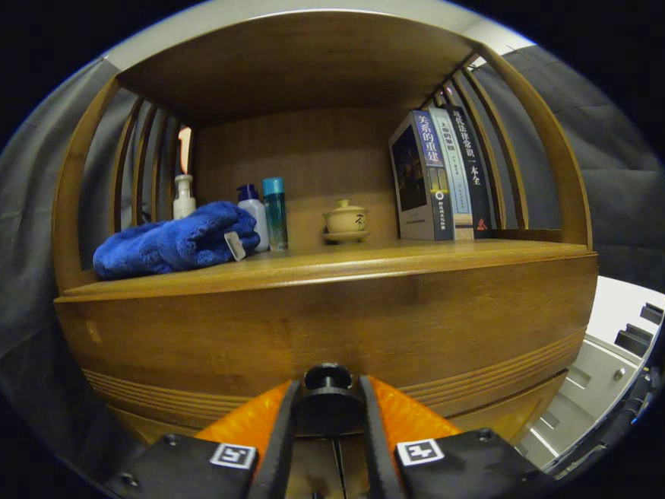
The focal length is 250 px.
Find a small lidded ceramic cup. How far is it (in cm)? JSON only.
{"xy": [346, 220], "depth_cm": 41.5}
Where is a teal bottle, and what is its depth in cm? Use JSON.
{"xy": [275, 213], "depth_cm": 42.3}
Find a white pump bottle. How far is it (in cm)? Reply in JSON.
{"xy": [184, 198], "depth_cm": 39.0}
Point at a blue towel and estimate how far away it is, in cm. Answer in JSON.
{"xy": [173, 242], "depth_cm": 18.9}
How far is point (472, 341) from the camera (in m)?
0.16
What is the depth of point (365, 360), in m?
0.16
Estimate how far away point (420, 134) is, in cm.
29.3
